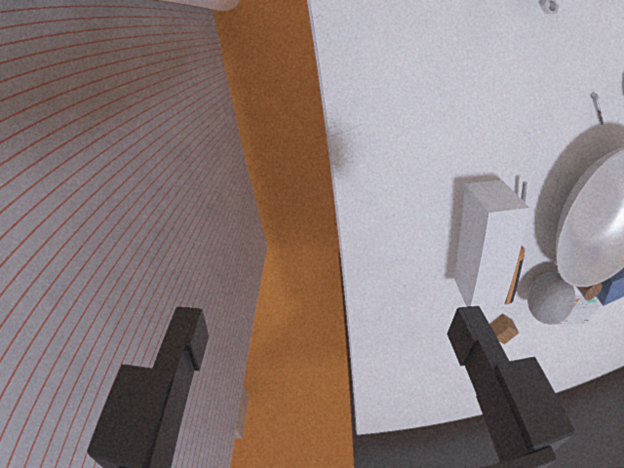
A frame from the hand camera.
Prompt: Work out how far the ball at [551, 298] is from the block at [488, 243]. In centimetres, please.
Response: 12.8

Prompt: I'd like the distance from the camera to the bolt at [596, 100]. In centimetres, please.
Response: 19.4

Prompt: Give me the range from the camera to the point at [222, 28]. In centimetres, please.
Response: 70.2

Prompt: Compare the depth of the block at [488, 243] and the cube at [615, 286]. Which is farther?
Response: cube

Prompt: Distance of the ball at [551, 298] from the lens? In centimetres, please.
Response: 26.7

Prompt: What's the range from the camera to the nut at [553, 6]? In centimetres, please.
Response: 15.9

Prompt: Report the depth value at the point at [321, 295]. In centimetres, please.
Response: 120.2

